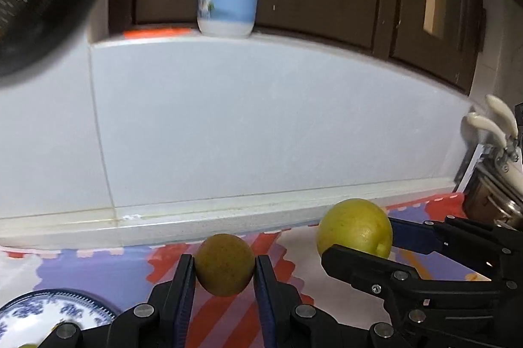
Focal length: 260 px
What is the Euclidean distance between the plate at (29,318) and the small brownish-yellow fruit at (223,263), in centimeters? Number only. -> 26.1
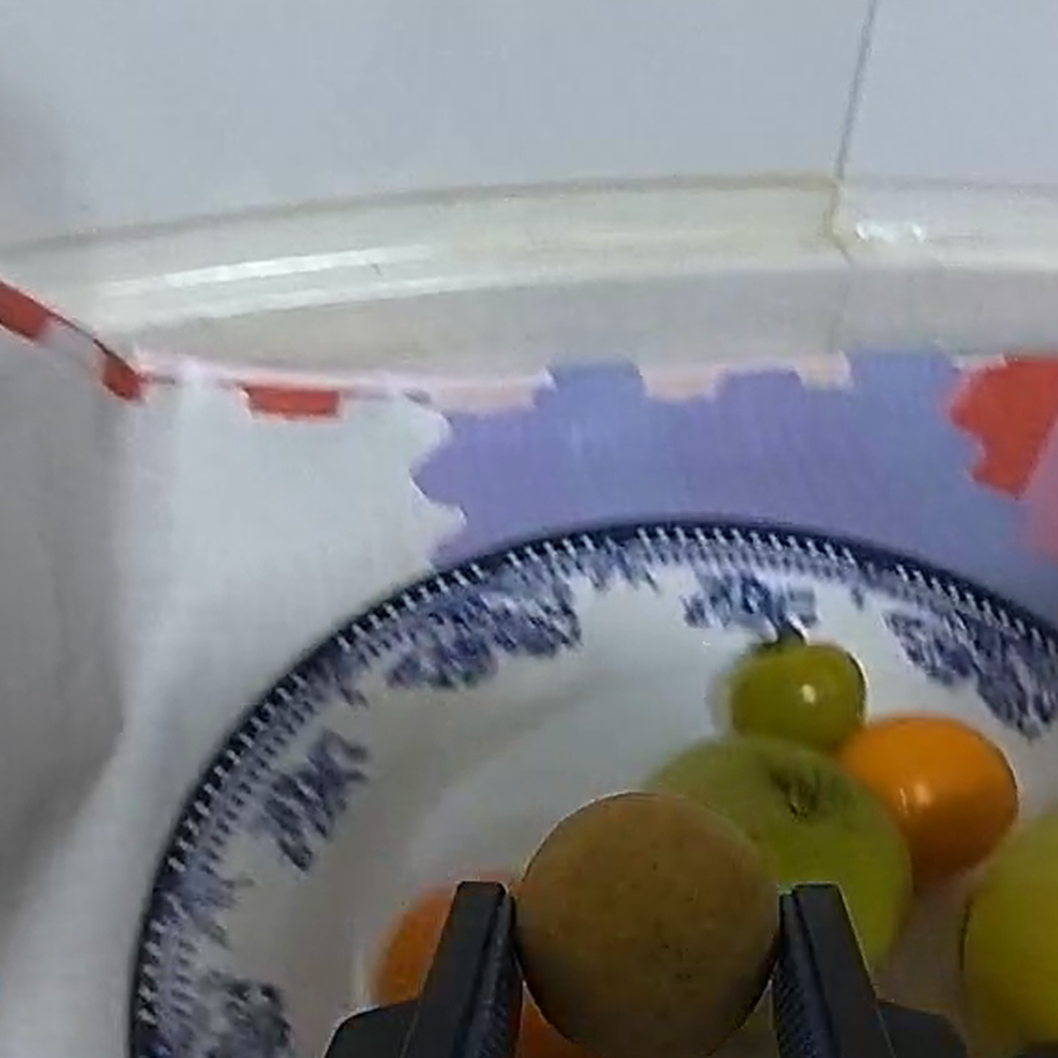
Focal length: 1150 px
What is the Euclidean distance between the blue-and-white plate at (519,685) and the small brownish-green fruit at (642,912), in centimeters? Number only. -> 13.5
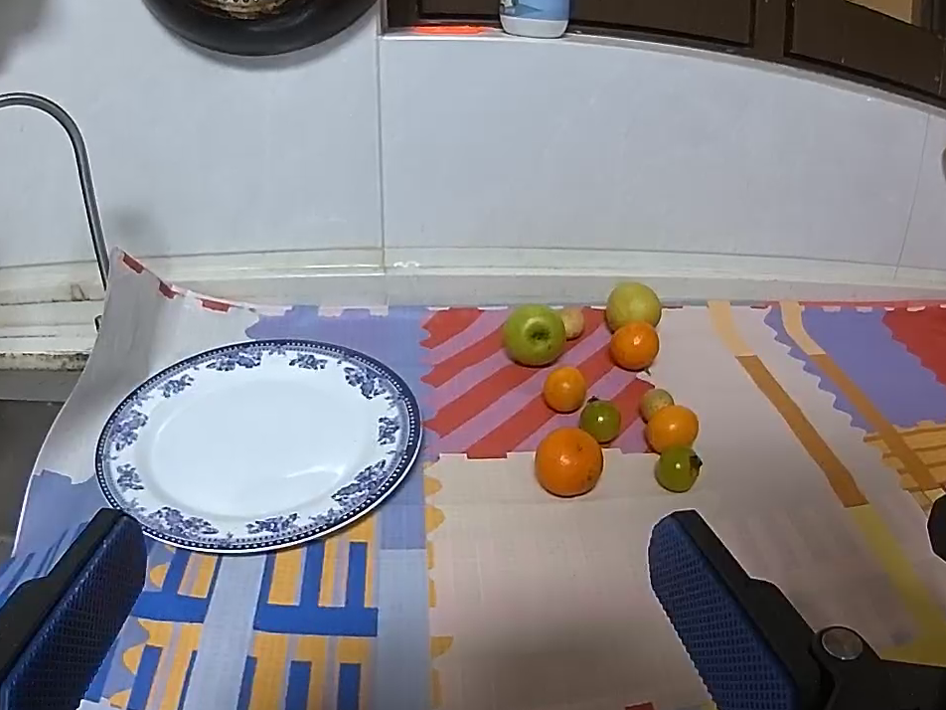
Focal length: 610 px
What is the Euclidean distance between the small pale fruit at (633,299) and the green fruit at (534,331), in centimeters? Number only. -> 10.5
